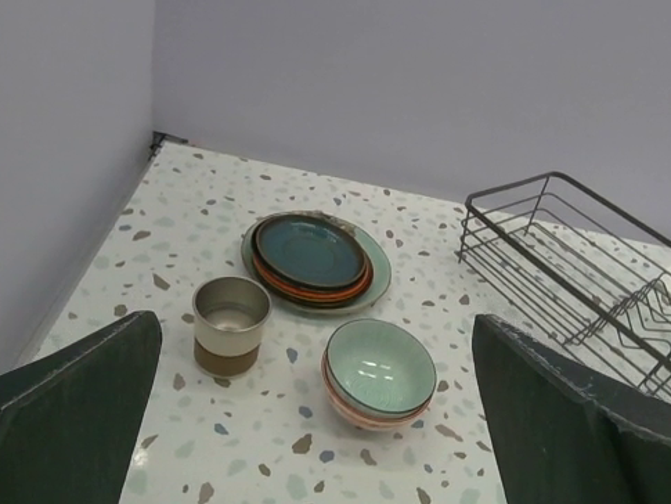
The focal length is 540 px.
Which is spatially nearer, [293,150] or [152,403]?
[152,403]

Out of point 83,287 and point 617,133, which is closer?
point 83,287

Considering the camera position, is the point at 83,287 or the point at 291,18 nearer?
the point at 83,287

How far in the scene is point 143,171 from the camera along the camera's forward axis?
911 mm

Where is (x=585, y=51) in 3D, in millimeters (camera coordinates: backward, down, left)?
(-793, -302, -379)

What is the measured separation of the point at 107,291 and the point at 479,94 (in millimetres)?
615

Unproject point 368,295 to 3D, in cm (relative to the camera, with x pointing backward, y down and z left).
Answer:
(-67.6, 5.4, -4.1)

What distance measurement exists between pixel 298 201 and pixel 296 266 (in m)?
0.211

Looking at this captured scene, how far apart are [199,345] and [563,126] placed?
67.8cm

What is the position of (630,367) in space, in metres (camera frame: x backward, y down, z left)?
(-0.714, 0.154, -0.393)

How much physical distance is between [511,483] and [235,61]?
82.2cm

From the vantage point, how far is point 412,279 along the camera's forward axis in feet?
2.490

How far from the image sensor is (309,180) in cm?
89.8

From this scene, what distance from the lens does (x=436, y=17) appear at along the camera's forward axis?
2.539ft

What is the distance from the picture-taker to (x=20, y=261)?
0.550 meters

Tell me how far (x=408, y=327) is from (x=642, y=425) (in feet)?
2.026

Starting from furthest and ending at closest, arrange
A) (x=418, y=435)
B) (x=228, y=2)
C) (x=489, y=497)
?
(x=228, y=2) → (x=418, y=435) → (x=489, y=497)

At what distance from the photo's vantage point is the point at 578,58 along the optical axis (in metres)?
0.799

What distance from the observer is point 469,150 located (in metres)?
0.910

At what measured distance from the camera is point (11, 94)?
1.536ft

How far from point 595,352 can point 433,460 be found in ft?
1.037

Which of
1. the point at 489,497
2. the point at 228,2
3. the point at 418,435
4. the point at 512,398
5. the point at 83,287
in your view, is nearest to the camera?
the point at 512,398

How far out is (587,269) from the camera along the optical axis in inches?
34.40
